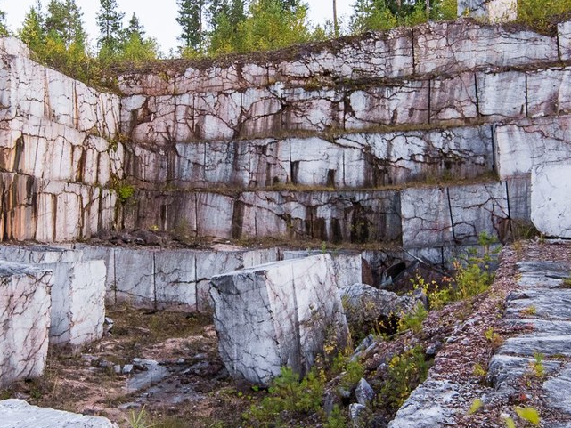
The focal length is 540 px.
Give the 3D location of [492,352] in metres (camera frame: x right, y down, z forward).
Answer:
(1.28, 0.87, 3.76)

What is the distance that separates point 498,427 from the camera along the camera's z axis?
8.50ft

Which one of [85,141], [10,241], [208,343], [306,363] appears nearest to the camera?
[306,363]

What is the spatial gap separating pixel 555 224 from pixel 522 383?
8022 mm

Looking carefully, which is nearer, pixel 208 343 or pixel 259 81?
pixel 208 343

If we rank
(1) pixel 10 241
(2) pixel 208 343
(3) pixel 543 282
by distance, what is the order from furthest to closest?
(1) pixel 10 241 > (2) pixel 208 343 > (3) pixel 543 282

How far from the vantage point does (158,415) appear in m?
6.41

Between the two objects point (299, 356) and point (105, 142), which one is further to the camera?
point (105, 142)

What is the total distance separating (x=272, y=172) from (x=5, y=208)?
6833 mm

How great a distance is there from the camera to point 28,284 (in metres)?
7.22

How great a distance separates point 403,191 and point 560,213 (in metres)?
3.71

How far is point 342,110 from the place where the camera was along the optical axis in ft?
50.4

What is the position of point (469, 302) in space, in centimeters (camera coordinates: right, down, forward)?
(176, 85, 574)

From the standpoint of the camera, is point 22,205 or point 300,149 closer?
point 22,205

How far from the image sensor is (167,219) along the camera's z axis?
15.1 meters

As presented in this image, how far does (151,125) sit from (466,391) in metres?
14.4

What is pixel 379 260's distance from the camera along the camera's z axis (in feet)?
42.1

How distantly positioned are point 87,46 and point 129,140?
181 inches

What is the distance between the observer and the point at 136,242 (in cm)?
1350

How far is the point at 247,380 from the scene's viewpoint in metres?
7.34

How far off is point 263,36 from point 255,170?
6.52m

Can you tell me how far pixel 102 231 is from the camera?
14413 millimetres

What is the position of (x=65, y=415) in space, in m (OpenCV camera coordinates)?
(-1.17, 1.04, 2.82)
